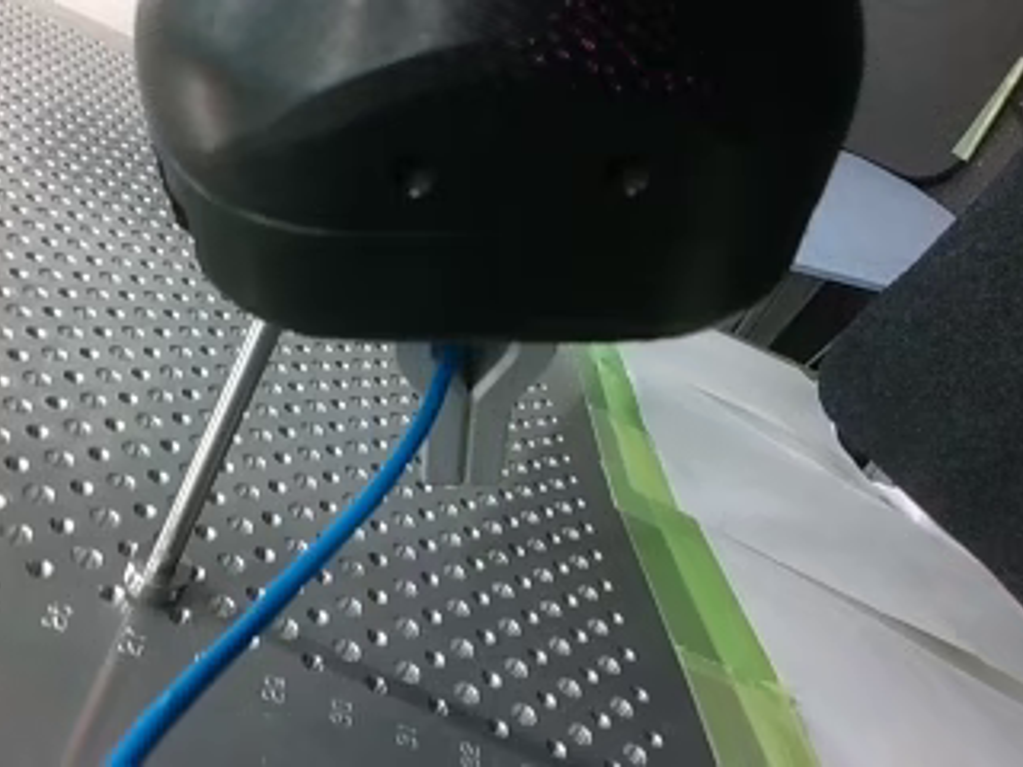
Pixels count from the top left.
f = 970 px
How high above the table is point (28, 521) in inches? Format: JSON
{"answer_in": 0.0}

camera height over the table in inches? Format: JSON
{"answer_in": 7.3}

